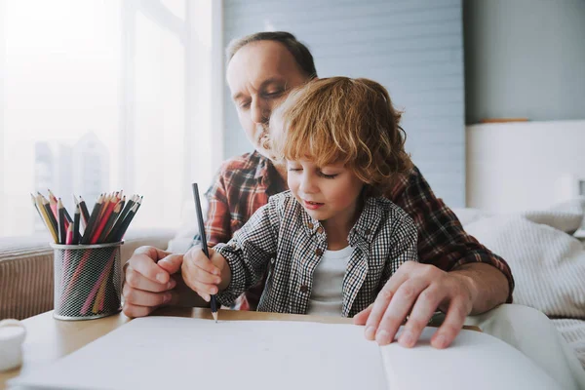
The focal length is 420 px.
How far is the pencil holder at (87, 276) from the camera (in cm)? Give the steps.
Opposite edges: (87, 245), (87, 319)
Physical size parallel to the image plane ≈ 10.3 cm
Apparent size = 319 − 245 = 74 px
Distance = focal length × physical size ÷ apparent size = 420 × 10.3 ÷ 74 = 58.5 cm
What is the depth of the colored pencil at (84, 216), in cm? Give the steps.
Opposite edges: (80, 195), (86, 233)
Physical size parallel to the image plane ≈ 5.6 cm
Apparent size = √((86 − 80)² + (233 − 195)²) = 38 px
Distance = focal length × physical size ÷ apparent size = 420 × 5.6 ÷ 38 = 61.9 cm
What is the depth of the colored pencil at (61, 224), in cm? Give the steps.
Opposite edges: (60, 199), (62, 244)
Physical size parallel to the image plane ≈ 6.2 cm
Apparent size = √((62 − 60)² + (244 − 199)²) = 45 px
Distance = focal length × physical size ÷ apparent size = 420 × 6.2 ÷ 45 = 57.9 cm
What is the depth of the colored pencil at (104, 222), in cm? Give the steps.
Opposite edges: (114, 201), (91, 243)
Physical size parallel to the image plane ≈ 6.9 cm
Apparent size = √((114 − 91)² + (243 − 201)²) = 48 px
Distance = focal length × physical size ÷ apparent size = 420 × 6.9 ÷ 48 = 60.4 cm
